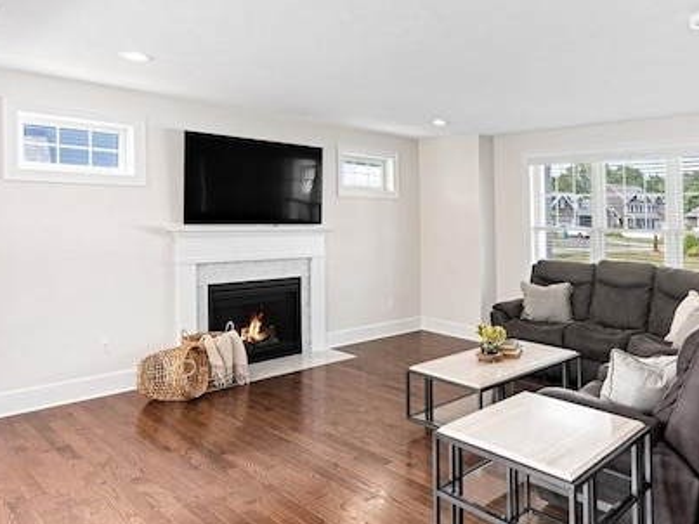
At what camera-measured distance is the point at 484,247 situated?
21.2ft

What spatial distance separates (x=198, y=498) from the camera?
3035mm

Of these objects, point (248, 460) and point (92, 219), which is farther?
point (92, 219)

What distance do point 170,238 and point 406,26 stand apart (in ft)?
10.5

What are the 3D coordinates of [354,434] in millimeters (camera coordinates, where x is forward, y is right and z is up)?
(3804, 57, -1189)

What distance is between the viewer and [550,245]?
6142mm

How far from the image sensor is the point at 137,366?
483 centimetres

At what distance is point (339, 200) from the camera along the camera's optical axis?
6.39m

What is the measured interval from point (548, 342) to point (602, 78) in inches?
91.6

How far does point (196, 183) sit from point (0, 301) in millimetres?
1743

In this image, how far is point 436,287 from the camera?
7.00 meters

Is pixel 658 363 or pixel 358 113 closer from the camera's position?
pixel 658 363

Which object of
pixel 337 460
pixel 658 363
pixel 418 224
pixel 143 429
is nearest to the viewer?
pixel 658 363

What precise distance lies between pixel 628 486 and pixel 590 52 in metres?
2.44

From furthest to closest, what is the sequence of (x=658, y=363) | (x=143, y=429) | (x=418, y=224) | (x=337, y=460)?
(x=418, y=224) > (x=143, y=429) > (x=337, y=460) > (x=658, y=363)

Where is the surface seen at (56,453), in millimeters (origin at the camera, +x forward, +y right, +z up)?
(3733, -1809, -1198)

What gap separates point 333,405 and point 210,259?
1.89 m

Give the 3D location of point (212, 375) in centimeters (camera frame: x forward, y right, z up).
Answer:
(493, -115, -98)

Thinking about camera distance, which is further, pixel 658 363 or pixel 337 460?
pixel 337 460

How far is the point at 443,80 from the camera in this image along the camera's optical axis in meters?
3.91

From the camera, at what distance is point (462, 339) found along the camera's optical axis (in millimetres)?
6525

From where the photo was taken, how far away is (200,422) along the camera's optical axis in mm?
4165

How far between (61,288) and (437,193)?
13.9 feet
